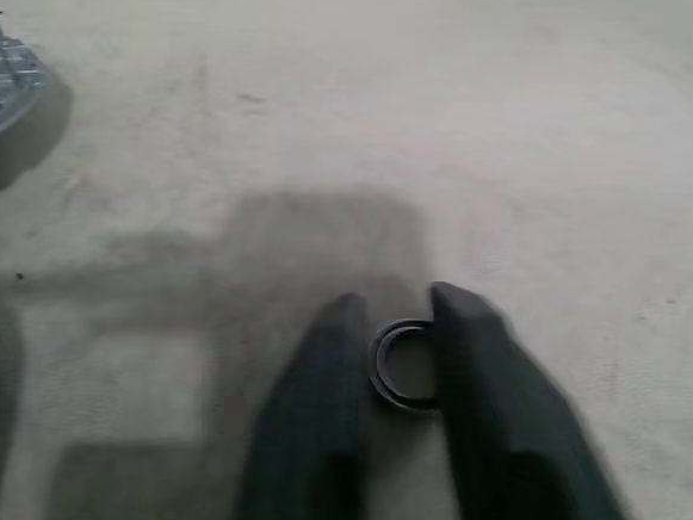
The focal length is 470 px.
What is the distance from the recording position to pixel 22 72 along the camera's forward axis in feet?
0.417

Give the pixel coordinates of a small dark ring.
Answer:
[404,363]

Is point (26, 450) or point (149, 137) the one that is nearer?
point (26, 450)

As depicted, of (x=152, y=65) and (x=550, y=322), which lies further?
(x=152, y=65)

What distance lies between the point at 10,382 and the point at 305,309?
58 mm

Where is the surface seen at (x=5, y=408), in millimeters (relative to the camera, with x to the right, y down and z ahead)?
(-63, 27, 86)

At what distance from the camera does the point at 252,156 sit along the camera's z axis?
0.128 metres

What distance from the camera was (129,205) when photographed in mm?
117

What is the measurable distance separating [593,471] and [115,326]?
0.295 ft

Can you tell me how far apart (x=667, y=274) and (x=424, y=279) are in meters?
0.060

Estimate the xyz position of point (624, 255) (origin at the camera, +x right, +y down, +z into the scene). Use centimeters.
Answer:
(6.9, -0.1, 11.5)

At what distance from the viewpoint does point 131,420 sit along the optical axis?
0.087 metres

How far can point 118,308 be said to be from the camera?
0.101 metres

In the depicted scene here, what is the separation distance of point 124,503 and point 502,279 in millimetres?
88

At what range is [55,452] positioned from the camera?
0.083 metres

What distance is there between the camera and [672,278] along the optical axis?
0.112 metres

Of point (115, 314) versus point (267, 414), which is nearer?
point (267, 414)

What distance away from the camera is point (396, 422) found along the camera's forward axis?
88mm
